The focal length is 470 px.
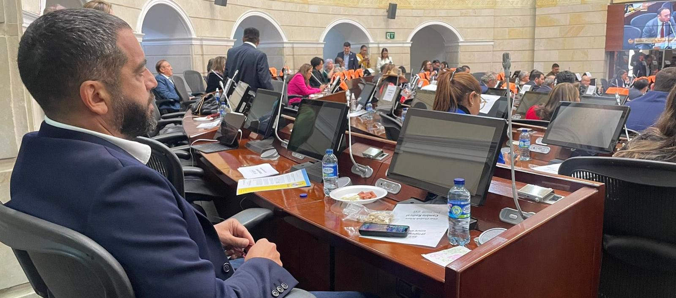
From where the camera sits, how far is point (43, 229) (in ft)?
2.52

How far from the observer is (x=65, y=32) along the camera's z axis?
2.96ft

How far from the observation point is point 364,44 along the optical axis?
13.0 meters

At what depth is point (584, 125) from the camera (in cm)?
265

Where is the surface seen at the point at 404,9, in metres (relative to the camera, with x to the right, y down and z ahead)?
(1.88, -3.95, 13.42)

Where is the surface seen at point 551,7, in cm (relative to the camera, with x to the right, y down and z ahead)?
(605, -400, 1344)

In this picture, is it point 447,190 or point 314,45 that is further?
point 314,45

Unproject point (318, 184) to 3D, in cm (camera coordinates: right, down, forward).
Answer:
(-9, 16, 212)

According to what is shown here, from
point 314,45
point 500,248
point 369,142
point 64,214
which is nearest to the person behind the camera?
point 64,214

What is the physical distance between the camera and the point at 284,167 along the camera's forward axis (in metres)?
2.50

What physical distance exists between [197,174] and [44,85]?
5.68 ft

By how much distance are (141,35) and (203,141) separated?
15.9ft

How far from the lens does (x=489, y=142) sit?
1.54 meters

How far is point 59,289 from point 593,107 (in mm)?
2662

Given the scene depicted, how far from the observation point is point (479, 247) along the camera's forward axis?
3.49 ft

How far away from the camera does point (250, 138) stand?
3.36 m

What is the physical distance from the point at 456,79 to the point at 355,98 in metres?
3.64

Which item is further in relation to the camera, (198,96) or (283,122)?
(198,96)

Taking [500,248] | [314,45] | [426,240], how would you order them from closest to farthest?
1. [500,248]
2. [426,240]
3. [314,45]

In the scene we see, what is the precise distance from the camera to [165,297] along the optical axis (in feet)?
2.77

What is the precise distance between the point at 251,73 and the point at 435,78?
469 centimetres

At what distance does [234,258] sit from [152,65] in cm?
885

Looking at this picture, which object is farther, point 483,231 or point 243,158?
point 243,158
